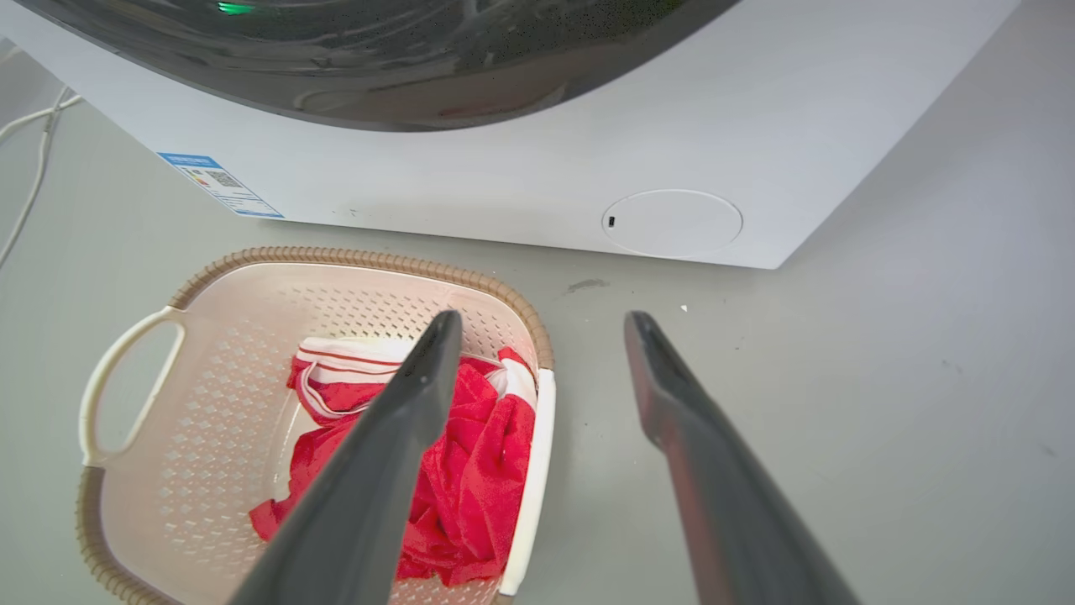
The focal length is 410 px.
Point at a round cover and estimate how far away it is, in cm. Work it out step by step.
Pixel: (672, 222)
Opposite edges: (602, 219), (740, 228)
Size in the image = sqrt((740 - 602)^2 + (228 - 219)^2) = 138 px
Actual size ≈ 12.2 cm
Depth = focal length * actual size / size in the image = 410 * 12.2 / 138 = 36.2 cm
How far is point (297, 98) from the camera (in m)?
0.242
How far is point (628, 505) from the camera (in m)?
0.357
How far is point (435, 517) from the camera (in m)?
0.318
